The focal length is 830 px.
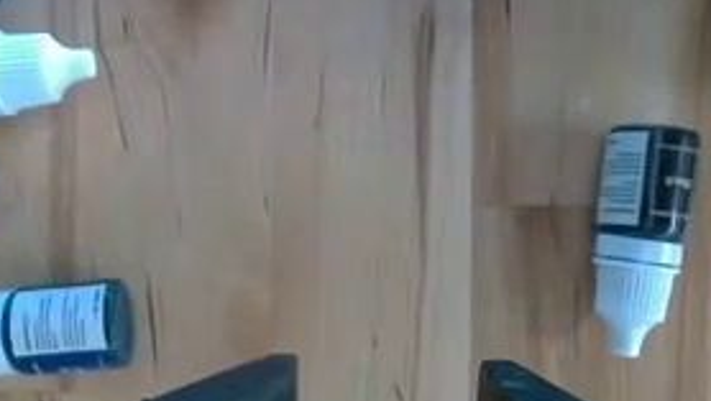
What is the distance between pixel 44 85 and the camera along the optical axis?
172 millimetres

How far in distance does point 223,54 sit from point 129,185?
0.04m

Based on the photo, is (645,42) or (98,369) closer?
(98,369)

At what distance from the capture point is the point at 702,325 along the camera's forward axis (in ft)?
0.62

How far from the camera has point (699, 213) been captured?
0.19 meters

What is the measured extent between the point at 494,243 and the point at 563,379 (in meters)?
0.03

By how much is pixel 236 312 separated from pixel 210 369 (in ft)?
0.04

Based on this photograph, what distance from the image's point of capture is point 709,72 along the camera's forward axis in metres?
0.19

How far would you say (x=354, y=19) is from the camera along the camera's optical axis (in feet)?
0.62

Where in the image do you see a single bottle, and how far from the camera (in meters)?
(643,228), 0.173 meters

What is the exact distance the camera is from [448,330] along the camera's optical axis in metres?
0.19

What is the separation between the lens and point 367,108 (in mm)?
188

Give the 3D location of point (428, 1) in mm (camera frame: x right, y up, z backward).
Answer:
(16, 44, -190)

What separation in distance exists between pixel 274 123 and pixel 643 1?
0.09 meters

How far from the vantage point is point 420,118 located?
188mm

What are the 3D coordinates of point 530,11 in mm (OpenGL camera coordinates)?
(39, 42, -191)
